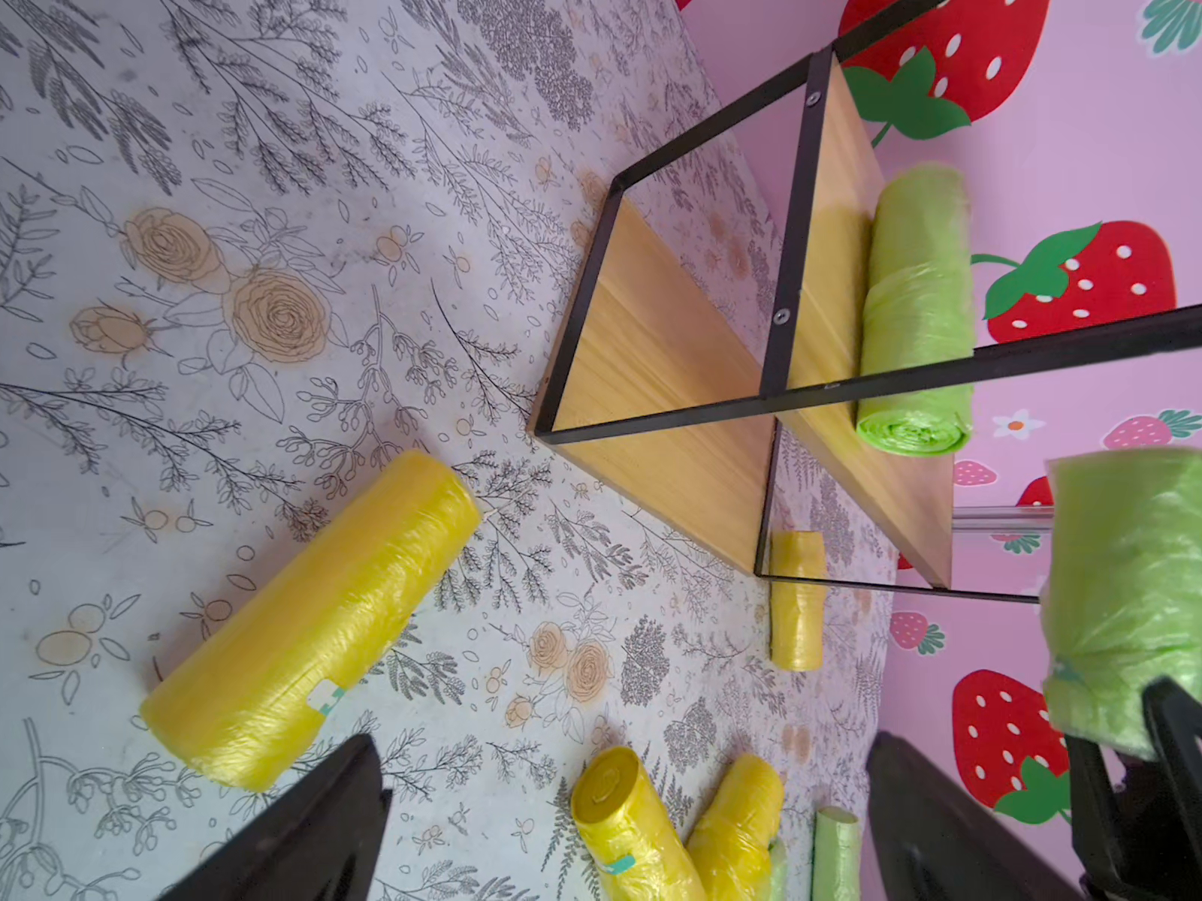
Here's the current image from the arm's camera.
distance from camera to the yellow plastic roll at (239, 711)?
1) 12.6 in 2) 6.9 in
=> 2
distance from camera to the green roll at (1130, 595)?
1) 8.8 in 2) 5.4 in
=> 1
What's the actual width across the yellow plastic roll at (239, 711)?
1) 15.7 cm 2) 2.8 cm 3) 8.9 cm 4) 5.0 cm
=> 4
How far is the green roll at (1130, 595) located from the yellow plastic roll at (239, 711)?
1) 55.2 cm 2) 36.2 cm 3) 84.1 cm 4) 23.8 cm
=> 2
